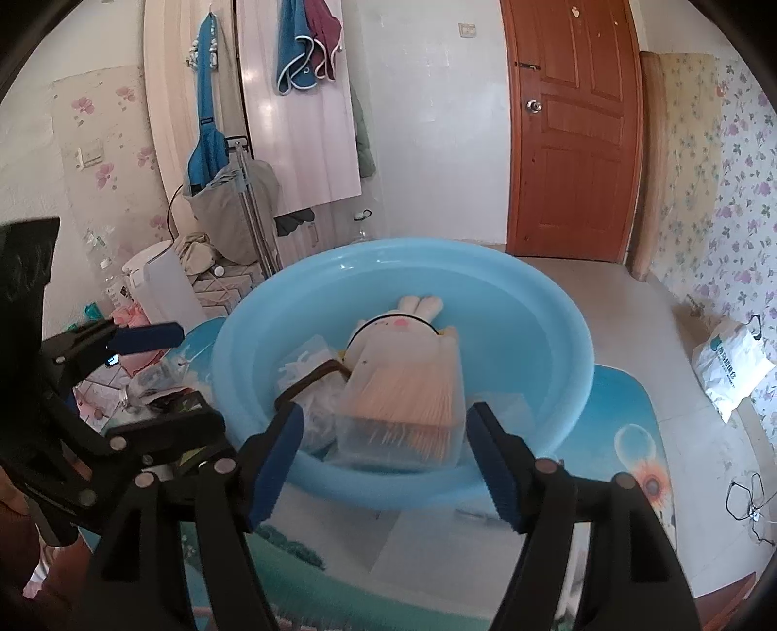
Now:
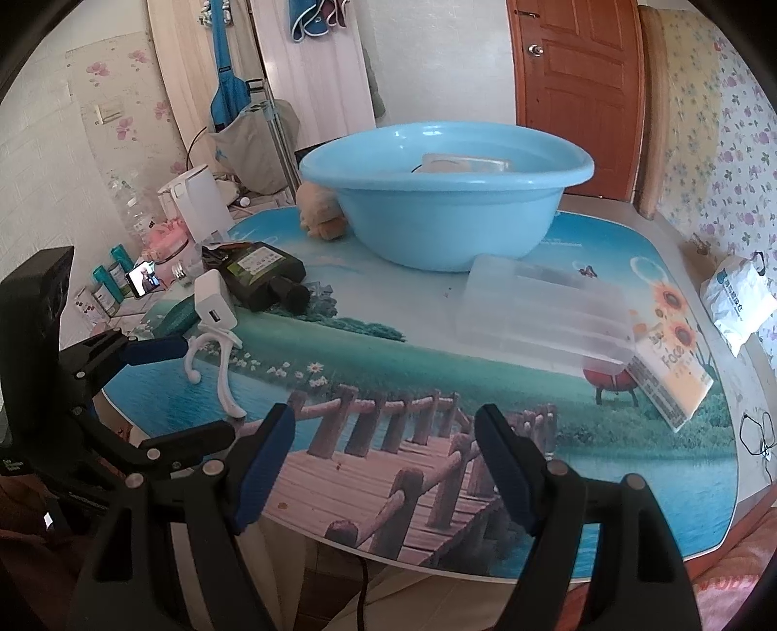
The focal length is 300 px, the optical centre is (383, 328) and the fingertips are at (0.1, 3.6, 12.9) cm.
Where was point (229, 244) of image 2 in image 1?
[167, 394]
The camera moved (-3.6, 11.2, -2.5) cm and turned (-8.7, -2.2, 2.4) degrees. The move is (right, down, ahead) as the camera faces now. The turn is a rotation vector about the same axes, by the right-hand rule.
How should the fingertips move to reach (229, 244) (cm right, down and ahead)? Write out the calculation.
In image 1: (167, 394)
Lens distortion: too large to triangulate
Depth by eye ≈ 24.3 cm
Right of the camera ≈ -14.3 cm
Down from the camera ≈ -7.7 cm
Offset = (right, down, depth) - fingertips = (-14.3, -7.7, 24.3) - (0.1, 3.6, 12.9) = (-14.4, -11.3, 11.4) cm
Between the fingers? no
